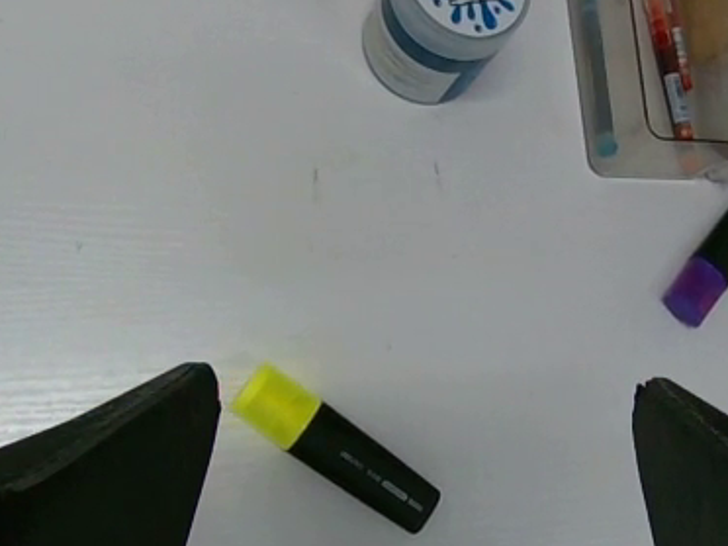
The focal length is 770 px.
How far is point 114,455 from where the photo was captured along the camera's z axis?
11.0 cm

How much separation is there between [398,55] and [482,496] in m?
0.22

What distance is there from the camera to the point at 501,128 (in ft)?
1.38

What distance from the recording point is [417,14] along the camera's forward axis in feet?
1.14

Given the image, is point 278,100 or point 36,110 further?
point 278,100

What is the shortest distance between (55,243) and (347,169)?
138 mm

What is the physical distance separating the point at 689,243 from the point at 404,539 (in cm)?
23.7

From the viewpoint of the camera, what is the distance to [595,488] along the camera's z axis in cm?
38.7

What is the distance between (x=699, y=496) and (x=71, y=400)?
29.2cm

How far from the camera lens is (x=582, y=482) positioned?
386mm

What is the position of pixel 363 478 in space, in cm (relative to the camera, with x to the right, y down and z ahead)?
(0.0, 9.3, 34.7)

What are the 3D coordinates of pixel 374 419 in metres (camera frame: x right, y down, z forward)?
(0.006, 0.070, 0.368)

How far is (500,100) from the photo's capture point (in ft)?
1.39

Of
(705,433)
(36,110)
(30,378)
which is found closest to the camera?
(705,433)

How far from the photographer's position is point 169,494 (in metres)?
0.13

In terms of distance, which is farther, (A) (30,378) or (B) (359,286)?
(B) (359,286)

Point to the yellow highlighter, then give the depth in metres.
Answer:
[331, 449], 0.344 metres

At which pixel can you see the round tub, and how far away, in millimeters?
[449, 6], 346 millimeters

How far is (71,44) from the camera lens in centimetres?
37.2
